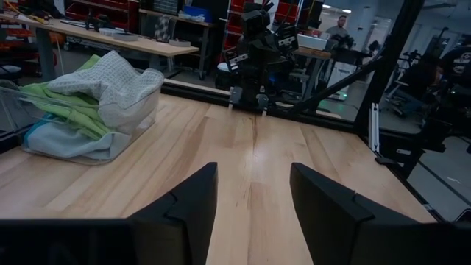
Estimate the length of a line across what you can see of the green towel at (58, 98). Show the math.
Actual span ≈ 12.7 cm
Opposite edges: (33, 84), (104, 125)
Span in pixels = √((104 − 33)² + (125 − 84)²) = 82 px
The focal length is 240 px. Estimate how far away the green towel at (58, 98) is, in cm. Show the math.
Depth = focal length × actual span / span in pixels = 240 × 12.7 / 82 = 37.2 cm
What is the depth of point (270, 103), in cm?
76.6
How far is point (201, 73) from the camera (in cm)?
422.3
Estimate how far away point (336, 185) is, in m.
0.081
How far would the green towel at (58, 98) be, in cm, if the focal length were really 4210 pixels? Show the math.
Depth = focal length × actual span / span in pixels = 4210 × 12.7 / 82 = 652.0 cm
